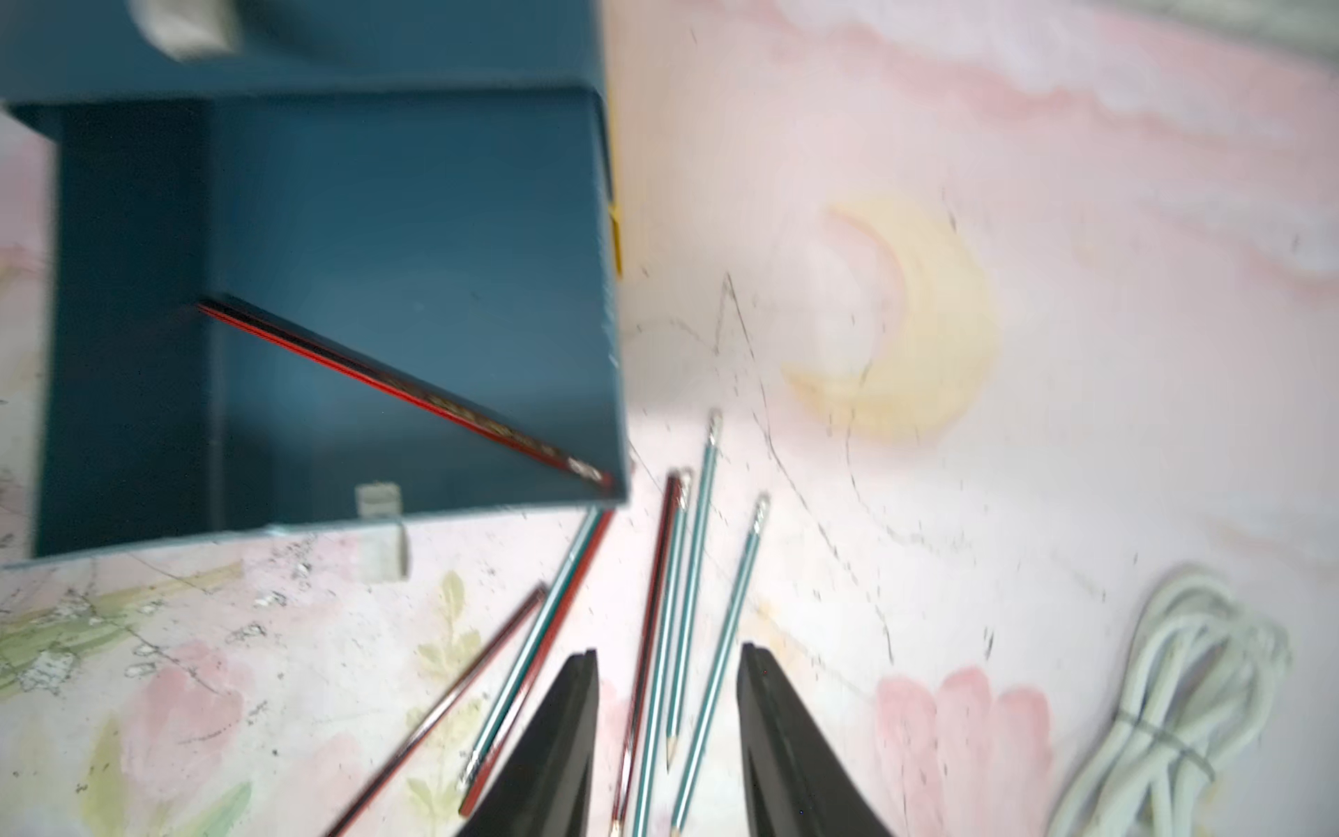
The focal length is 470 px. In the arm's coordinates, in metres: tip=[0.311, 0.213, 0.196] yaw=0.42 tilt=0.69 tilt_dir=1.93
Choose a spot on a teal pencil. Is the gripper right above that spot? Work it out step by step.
Teal pencil: pixel (713, 431)
Spot straight below the gripper: (650, 577)
Offset right in the picture ≈ 0.036 m
Offset up in the picture ≈ 0.079 m
Picture right, in the arm's axes = (cos(yaw), sin(yaw)) = (cos(0.42), sin(0.42)) = (0.913, 0.408)
Picture up, in the arm's axes = (-sin(yaw), cos(yaw)) = (-0.408, 0.913)
Move = offset right * picture right + offset up * picture up = 0.036 * (0.913, 0.408) + 0.079 * (-0.408, 0.913) = (0.001, 0.087) m
Goal = tip + move = (0.311, 0.213) + (0.001, 0.087) = (0.312, 0.300) m
Length of the move = sqrt(0.001^2 + 0.087^2) = 0.087 m
Lined up (within 0.02 m)? 0.087 >= 0.02, so no
